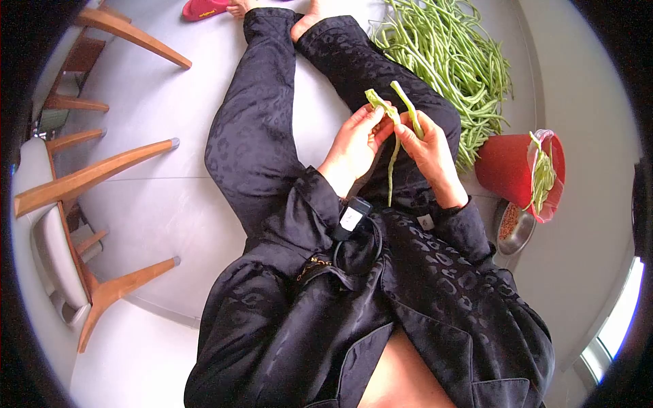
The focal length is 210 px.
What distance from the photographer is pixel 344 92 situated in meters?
0.431

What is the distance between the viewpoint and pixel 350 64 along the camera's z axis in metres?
0.365

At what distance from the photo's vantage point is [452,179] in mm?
256

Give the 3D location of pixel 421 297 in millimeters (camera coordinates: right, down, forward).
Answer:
(99, 93, 196)

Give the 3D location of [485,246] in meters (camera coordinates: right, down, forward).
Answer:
(0.250, 0.058, 0.263)

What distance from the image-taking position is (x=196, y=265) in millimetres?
592

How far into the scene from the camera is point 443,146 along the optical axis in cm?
25.5

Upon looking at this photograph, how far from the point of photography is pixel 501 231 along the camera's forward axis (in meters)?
0.585

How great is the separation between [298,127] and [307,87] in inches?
4.20

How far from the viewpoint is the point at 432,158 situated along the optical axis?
25.6 centimetres

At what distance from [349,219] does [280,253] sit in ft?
0.352

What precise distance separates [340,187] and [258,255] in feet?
0.483

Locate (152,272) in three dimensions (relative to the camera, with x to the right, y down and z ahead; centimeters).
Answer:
(-55.6, 19.4, 45.2)

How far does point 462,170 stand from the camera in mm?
518

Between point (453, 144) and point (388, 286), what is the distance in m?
0.294

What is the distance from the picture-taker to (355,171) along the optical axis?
303 millimetres

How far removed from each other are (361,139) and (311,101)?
0.822ft

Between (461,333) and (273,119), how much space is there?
46.0cm
